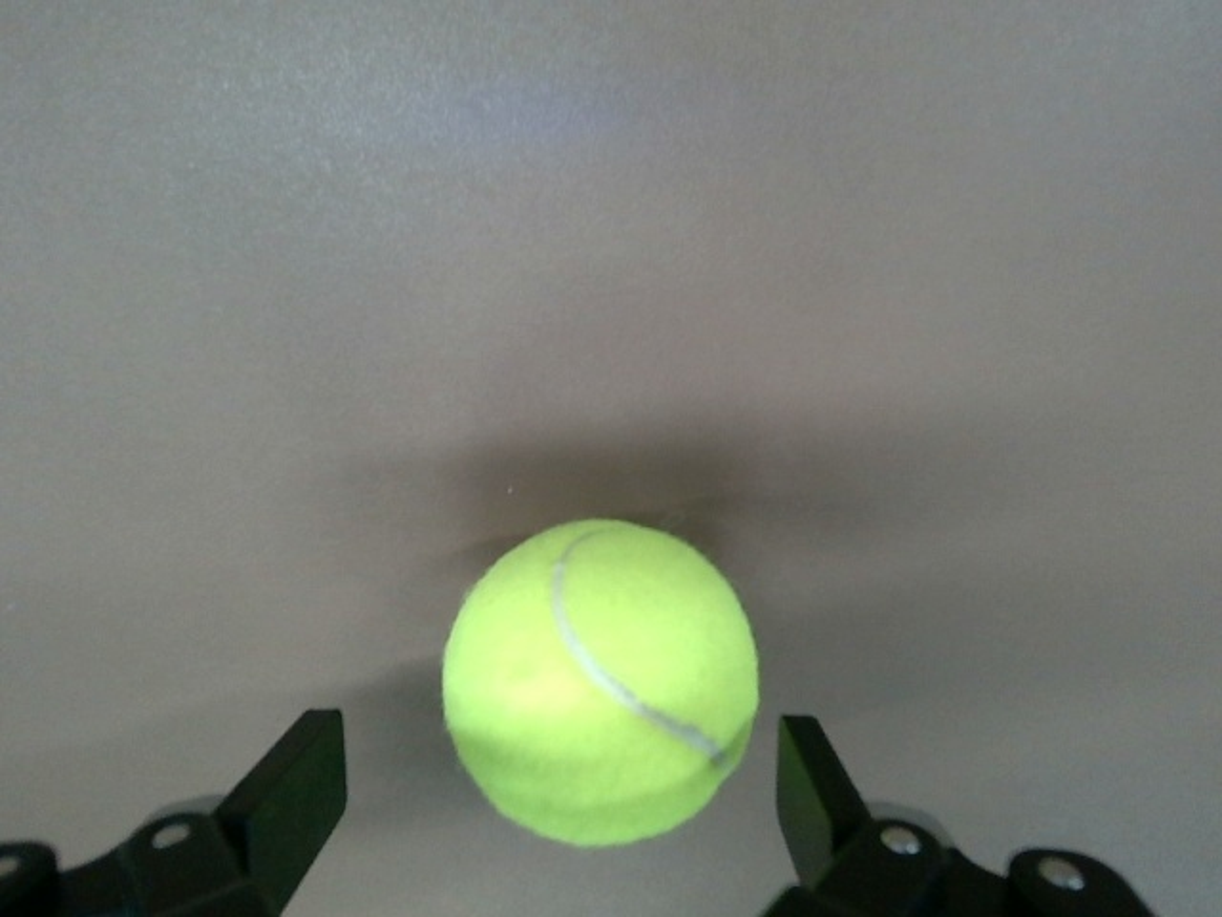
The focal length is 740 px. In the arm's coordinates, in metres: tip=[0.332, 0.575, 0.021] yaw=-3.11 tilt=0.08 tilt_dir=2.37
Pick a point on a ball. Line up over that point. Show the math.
Ball: at (600, 669)
Where the gripper would land: (567, 730)
Error right in the image ≈ 0.006 m
Error up in the image ≈ 0.034 m
Image right, in the arm's axes = (cos(yaw), sin(yaw)) = (cos(-3.11), sin(-3.11)) = (-1.000, -0.032)
Image up, in the arm's axes = (-sin(yaw), cos(yaw)) = (0.032, -1.000)
Move = error right × image right + error up × image up = 0.006 × (-1.000, -0.032) + 0.034 × (0.032, -1.000) = (-0.005, -0.034) m
Target = tip + move = (0.332, 0.575) + (-0.005, -0.034) = (0.327, 0.541) m
Length of the move = √((-0.005)² + (-0.034)²) = 0.034 m
Lined up to begin with (within 0.02 m)? 0.034 ≥ 0.02, so no
